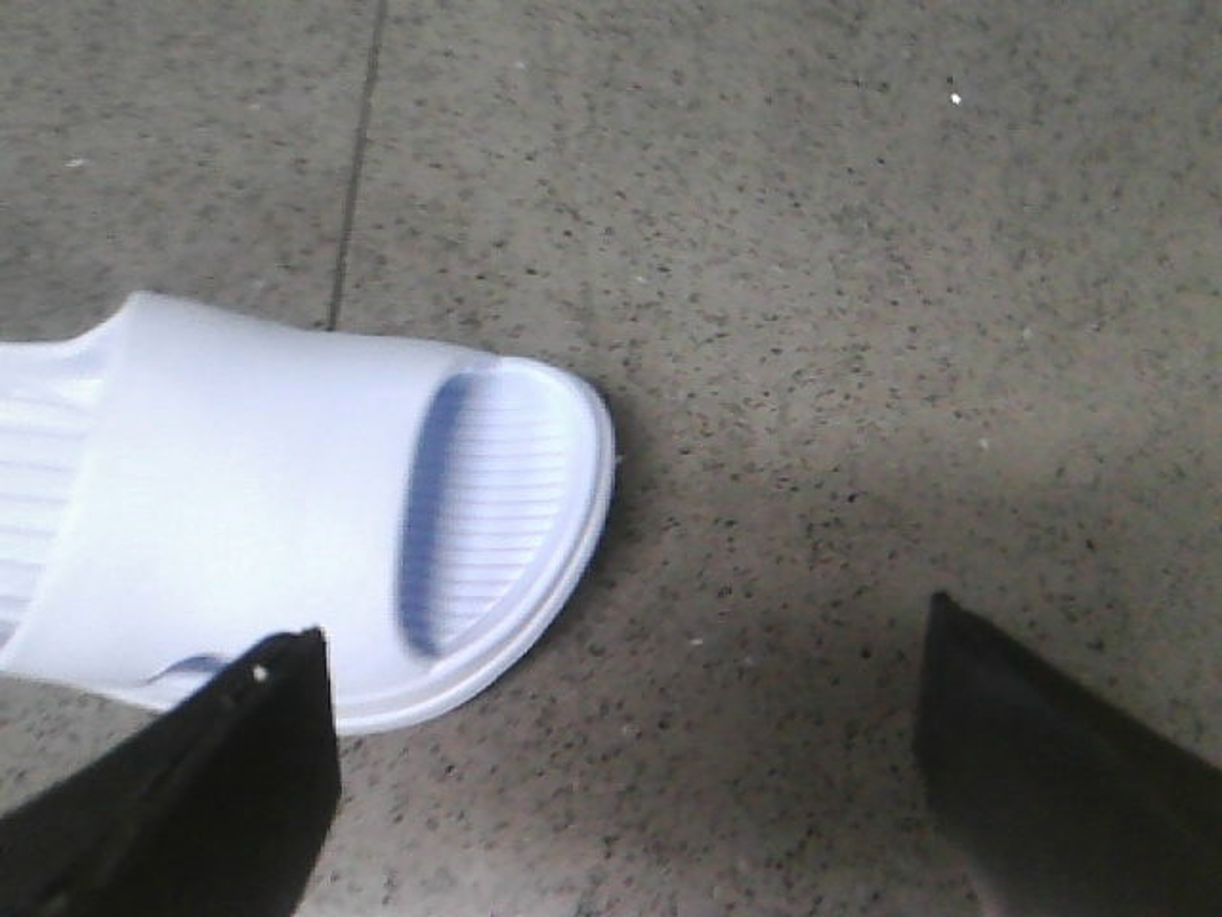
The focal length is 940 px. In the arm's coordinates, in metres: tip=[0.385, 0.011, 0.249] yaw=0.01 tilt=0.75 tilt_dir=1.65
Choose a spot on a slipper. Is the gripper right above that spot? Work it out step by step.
Slipper: pixel (226, 478)
Going straight down, the gripper lands at: (668, 761)
Error right in the picture ≈ -0.099 m
Error up in the picture ≈ 0.062 m
Picture right, in the arm's axes = (cos(yaw), sin(yaw)) = (cos(0.01), sin(0.01)) = (1.000, 0.010)
Picture up, in the arm's axes = (-sin(yaw), cos(yaw)) = (-0.010, 1.000)
Move = error right * picture right + error up * picture up = -0.099 * (1.000, 0.010) + 0.062 * (-0.010, 1.000) = (-0.100, 0.061) m
Goal = tip + move = (0.385, 0.011) + (-0.100, 0.061) = (0.285, 0.072) m
Length of the move = sqrt((-0.100)^2 + 0.061^2) = 0.117 m
Lined up (within 0.02 m)? 0.117 >= 0.02, so no
